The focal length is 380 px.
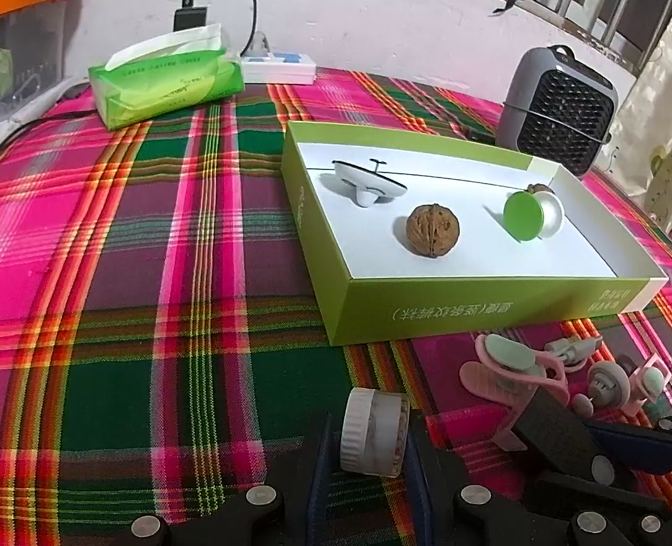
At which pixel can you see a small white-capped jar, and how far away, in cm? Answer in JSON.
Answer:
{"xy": [374, 432], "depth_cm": 10.2}

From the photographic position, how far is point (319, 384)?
0.136m

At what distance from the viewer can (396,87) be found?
0.492 meters

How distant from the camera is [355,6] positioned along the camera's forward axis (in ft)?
1.560

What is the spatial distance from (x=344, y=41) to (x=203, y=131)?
14.26 inches

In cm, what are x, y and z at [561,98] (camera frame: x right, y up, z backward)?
(20.8, 17.5, -29.2)

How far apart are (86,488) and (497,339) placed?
0.520ft

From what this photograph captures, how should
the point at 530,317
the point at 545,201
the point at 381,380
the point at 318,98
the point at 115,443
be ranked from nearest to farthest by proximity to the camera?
the point at 115,443 → the point at 381,380 → the point at 530,317 → the point at 545,201 → the point at 318,98

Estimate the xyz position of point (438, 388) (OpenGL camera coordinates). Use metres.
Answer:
(0.041, -0.046, -0.143)

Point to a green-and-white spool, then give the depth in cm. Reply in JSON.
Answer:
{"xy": [531, 213], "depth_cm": 22.1}

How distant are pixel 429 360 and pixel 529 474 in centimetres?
6.3

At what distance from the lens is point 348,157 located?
24.8cm

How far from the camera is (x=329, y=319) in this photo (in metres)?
0.146

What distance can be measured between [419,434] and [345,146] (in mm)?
194

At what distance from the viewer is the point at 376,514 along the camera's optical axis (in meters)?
0.103

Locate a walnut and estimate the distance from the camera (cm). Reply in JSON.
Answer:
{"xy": [433, 230], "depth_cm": 18.8}

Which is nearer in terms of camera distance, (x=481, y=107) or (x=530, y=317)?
(x=530, y=317)

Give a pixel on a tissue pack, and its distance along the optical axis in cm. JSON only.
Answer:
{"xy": [168, 83], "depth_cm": 28.5}

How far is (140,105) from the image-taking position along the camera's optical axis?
10.57 inches

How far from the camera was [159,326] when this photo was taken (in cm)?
14.2

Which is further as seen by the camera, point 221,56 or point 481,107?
point 481,107
